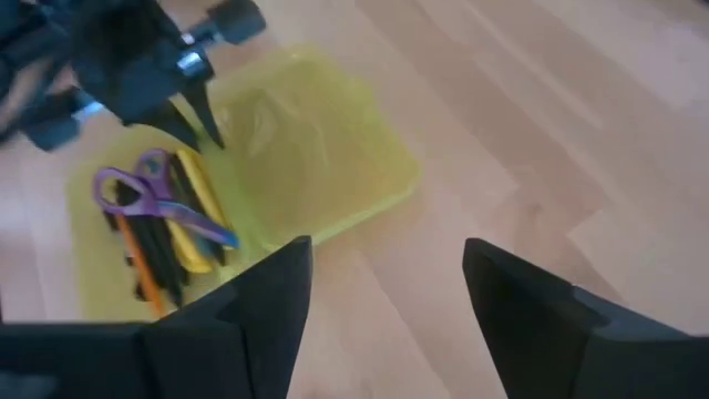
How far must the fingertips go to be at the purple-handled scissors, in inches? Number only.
11.6
